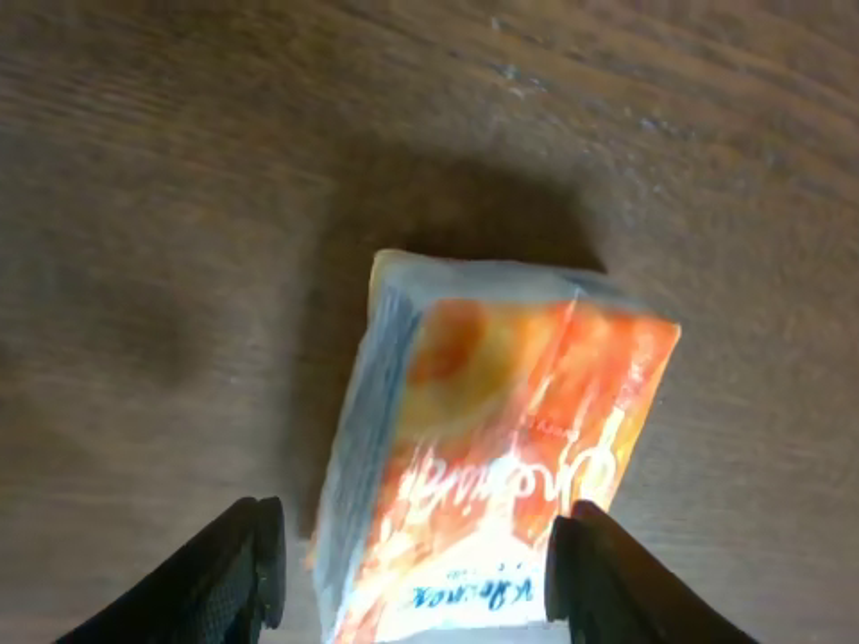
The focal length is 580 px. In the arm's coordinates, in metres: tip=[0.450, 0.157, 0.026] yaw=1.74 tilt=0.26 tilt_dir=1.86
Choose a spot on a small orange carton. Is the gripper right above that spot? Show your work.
Small orange carton: at (512, 446)
Going straight down, the gripper lands at: (405, 528)
Gap right in the image ≈ 0.019 m
Gap up in the image ≈ 0.012 m
Image right, in the arm's axes = (cos(yaw), sin(yaw)) = (cos(1.74), sin(1.74)) = (-0.168, 0.986)
Image up, in the arm's axes = (-sin(yaw), cos(yaw)) = (-0.986, -0.168)
Move = gap right × image right + gap up × image up = 0.019 × (-0.168, 0.986) + 0.012 × (-0.986, -0.168) = (-0.015, 0.017) m
New position = tip + move = (0.450, 0.157) + (-0.015, 0.017) = (0.435, 0.174) m
Length of the move = √((-0.015)² + 0.017²) = 0.023 m
Lined up (within 0.02 m)? 0.023 ≥ 0.02, so no
